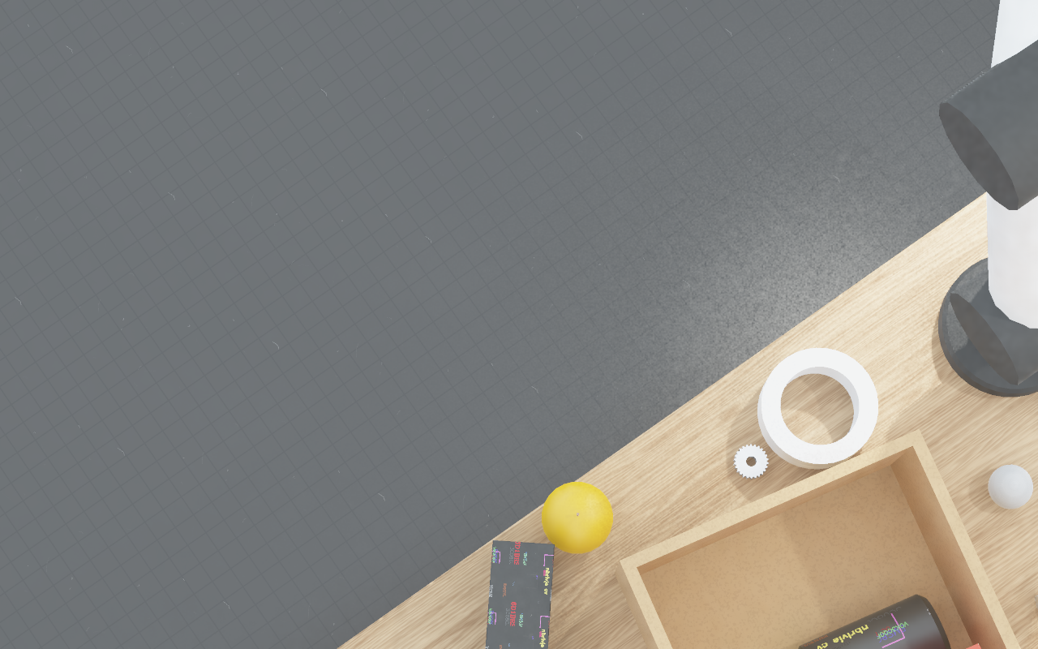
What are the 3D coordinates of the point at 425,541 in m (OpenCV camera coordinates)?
(-0.114, 0.264, 3.425)

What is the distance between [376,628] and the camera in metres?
2.72

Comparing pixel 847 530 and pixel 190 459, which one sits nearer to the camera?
pixel 847 530

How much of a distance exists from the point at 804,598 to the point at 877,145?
931mm

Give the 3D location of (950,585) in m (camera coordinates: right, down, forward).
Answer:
(0.413, 0.249, 2.694)

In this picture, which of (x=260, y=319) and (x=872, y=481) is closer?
(x=872, y=481)

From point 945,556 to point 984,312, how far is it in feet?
0.81

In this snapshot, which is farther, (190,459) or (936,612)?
(190,459)

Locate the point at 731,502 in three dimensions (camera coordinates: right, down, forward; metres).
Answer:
(0.206, 0.173, 2.740)

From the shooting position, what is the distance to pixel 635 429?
3445 mm

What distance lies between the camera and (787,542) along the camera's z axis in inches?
107.51

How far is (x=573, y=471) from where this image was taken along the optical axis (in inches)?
135.33

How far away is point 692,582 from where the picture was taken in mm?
2725

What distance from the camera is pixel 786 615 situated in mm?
2720

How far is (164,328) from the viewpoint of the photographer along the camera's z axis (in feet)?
11.38

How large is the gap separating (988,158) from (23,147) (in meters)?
1.61

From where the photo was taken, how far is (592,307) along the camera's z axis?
3.47 m

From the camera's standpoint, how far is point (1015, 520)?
273.6 centimetres

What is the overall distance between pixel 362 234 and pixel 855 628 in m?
1.05

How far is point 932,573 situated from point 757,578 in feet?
0.56

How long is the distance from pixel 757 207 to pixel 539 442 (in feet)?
1.30
